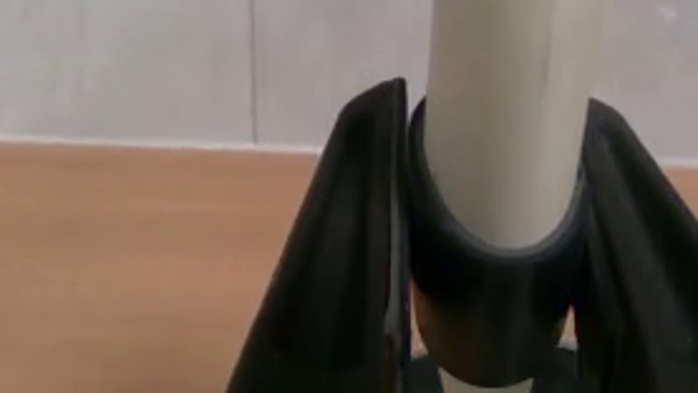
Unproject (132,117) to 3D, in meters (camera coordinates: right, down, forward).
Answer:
(-0.193, -0.073, 0.755)

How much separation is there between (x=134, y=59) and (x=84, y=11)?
56mm

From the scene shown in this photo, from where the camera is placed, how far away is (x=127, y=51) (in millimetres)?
719

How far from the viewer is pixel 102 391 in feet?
1.61

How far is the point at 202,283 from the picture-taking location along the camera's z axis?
576 millimetres

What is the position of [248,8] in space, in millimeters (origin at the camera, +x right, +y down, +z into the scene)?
(-83, -159, 691)

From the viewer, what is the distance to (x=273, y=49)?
2.340 feet

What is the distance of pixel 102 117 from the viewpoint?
29.76 inches

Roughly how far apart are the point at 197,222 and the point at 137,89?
17.3 cm

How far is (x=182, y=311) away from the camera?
1.815 ft

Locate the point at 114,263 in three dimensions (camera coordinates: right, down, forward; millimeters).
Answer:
(-160, 45, 588)

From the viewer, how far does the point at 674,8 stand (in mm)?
680

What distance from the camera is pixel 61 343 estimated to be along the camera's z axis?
52.2cm

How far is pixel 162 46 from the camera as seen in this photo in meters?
0.71
